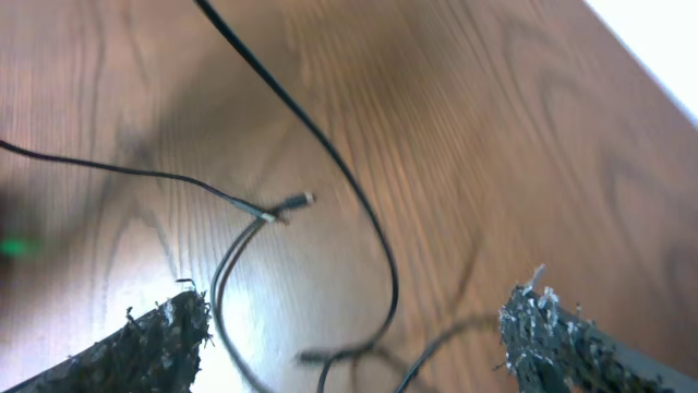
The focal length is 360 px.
Measure the surface at (353,264) to the surface at (23,39), straight line.
Options: 0.554m | 0.303m | 0.166m
0.554m

If I'm looking through this camera, how far away is the surface at (335,242)?
Options: 0.338m | 0.744m
0.338m

the depth at the surface at (545,313)?
Options: 0.079m | 0.123m
0.079m

Could you check which is nearer to the camera, the surface at (23,39) or the surface at (469,141)?
Options: the surface at (469,141) | the surface at (23,39)
the surface at (469,141)

need distance the surface at (545,313) to the surface at (454,338)
Options: 0.532m | 0.242m | 0.111m | 1.165m
0.242m

